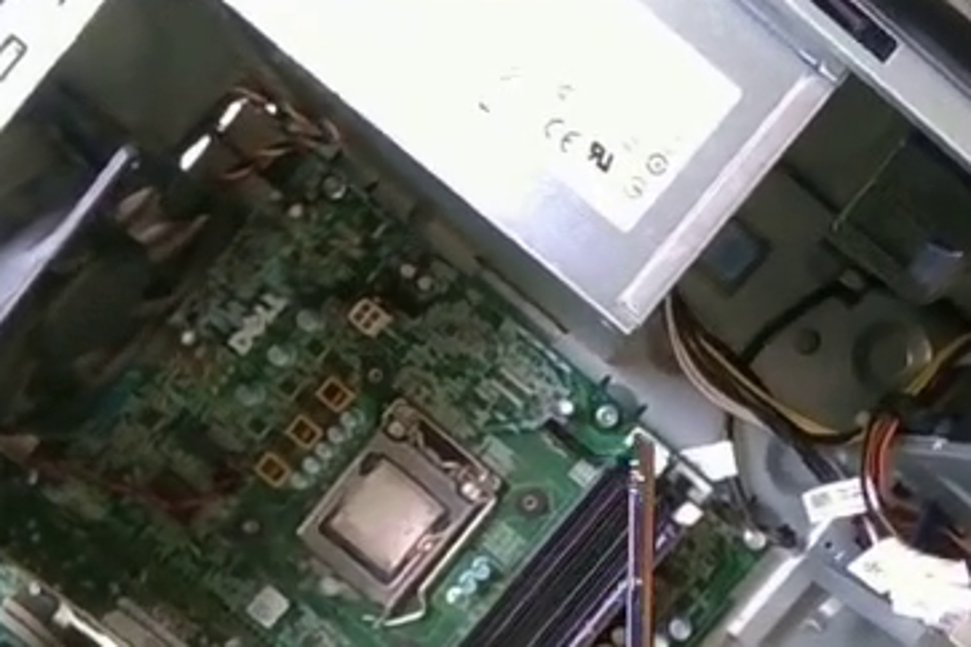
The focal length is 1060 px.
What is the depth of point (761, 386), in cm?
39.4
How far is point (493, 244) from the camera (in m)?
0.32
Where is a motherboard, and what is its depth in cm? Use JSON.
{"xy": [295, 594], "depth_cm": 40.0}
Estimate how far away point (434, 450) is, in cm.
39.2
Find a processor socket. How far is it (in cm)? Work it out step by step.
Location: (407, 501)
Edges: (341, 579), (453, 442)
Apparent size = sqrt((453 - 341)^2 + (579 - 442)^2) = 177 px
True size ≈ 6.6 cm
Depth = focal length * true size / apparent size = 1060 * 6.6 / 177 = 39.5 cm
